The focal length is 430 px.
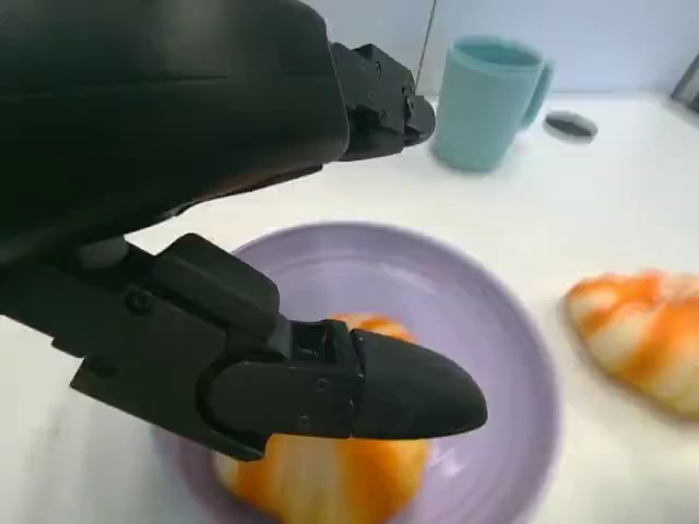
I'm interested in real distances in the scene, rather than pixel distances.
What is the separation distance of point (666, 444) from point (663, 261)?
152 mm

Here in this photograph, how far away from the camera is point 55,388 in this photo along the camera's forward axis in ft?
0.729

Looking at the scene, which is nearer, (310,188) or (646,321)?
(646,321)

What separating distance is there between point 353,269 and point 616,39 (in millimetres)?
443

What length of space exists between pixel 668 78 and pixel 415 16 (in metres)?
0.365

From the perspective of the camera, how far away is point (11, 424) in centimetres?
20.8

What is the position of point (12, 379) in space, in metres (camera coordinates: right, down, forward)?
(-0.180, 0.061, 0.223)

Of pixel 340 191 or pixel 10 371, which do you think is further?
pixel 340 191

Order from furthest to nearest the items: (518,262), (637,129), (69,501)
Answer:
(637,129) > (518,262) > (69,501)

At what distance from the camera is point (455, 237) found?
32.4 cm

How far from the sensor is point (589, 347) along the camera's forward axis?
251 mm

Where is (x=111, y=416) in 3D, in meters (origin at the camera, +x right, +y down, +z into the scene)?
(-0.122, 0.077, 0.214)

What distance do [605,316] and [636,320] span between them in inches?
0.60

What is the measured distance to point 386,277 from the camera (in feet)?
0.887

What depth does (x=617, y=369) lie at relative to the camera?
234 millimetres

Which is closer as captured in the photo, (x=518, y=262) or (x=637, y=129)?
(x=518, y=262)

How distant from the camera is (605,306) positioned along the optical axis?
0.785 ft

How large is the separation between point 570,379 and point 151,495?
0.735ft

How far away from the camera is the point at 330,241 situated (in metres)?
0.269

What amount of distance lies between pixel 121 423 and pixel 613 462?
9.66 inches

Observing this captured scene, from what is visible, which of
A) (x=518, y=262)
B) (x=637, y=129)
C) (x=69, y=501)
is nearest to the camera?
(x=69, y=501)

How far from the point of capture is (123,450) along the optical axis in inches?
7.99

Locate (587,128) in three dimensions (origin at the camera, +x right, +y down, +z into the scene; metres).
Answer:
(0.250, -0.147, 0.460)
